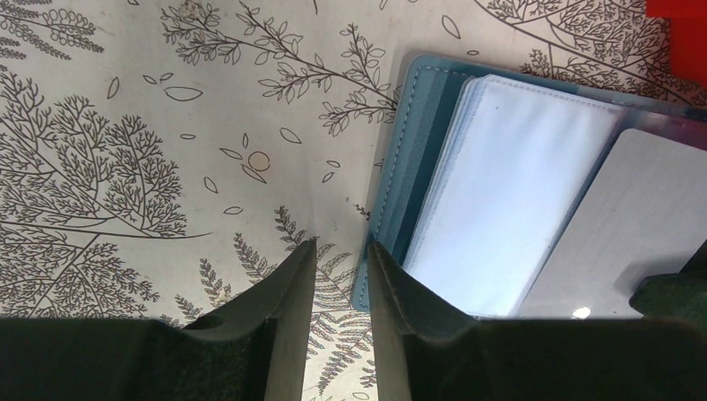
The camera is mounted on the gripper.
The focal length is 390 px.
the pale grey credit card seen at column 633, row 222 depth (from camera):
13.2 cm
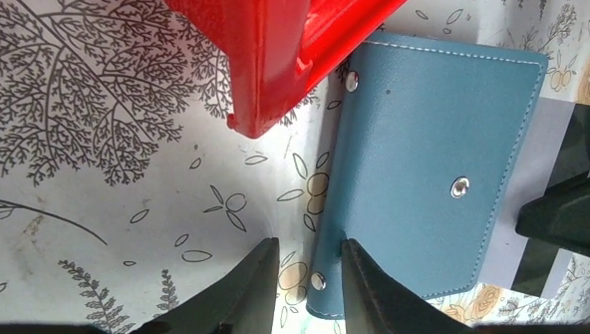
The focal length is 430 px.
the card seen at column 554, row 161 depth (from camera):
16.4 cm
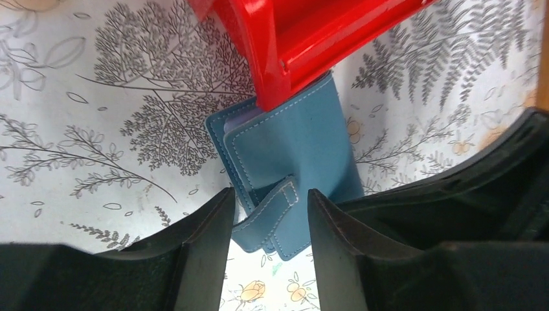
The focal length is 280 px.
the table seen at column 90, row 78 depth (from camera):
13.2 cm
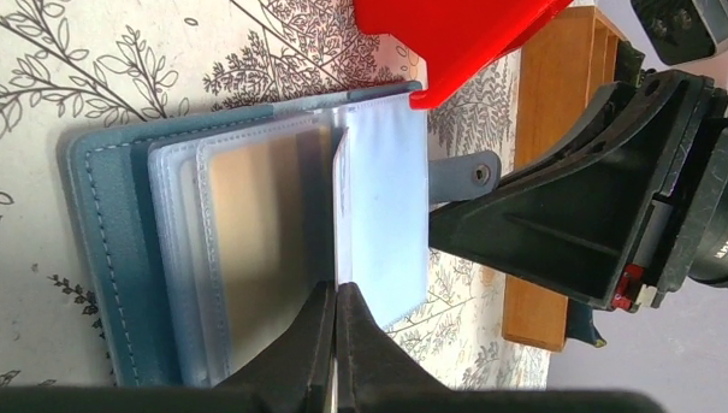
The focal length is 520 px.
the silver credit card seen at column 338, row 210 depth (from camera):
16.4 cm
